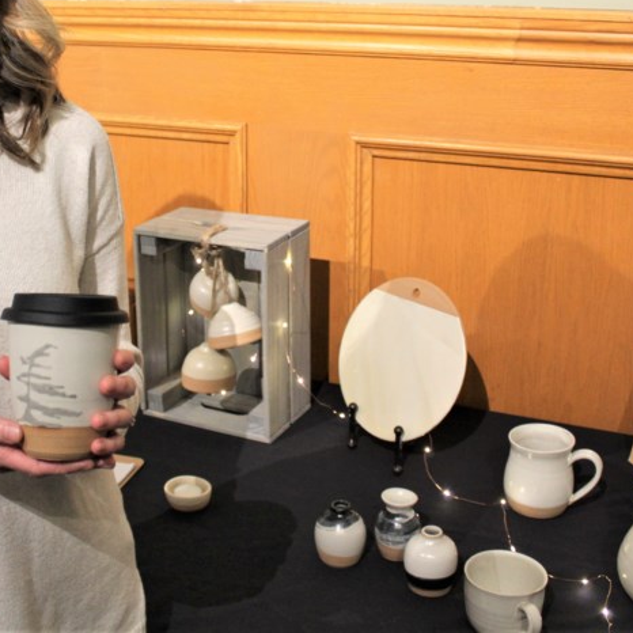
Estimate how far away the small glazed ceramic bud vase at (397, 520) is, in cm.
127.9
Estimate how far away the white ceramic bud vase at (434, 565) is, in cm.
119.7
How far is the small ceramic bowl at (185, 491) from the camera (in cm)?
141.1
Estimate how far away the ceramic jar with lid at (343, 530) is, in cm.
126.8
